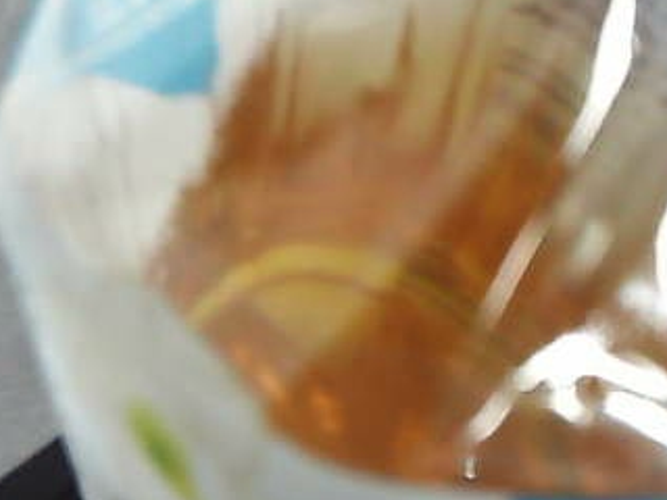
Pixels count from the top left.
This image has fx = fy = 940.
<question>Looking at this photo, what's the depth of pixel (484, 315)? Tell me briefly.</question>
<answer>Roughly 190 millimeters.</answer>
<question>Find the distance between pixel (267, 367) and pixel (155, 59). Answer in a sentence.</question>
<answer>They're about 115 millimeters apart.</answer>
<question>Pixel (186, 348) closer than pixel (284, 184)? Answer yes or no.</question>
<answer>Yes</answer>
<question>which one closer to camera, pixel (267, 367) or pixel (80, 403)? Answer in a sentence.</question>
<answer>It looks like pixel (80, 403) is nearer.</answer>
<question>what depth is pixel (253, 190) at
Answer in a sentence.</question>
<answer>I'd say 202 millimeters.</answer>
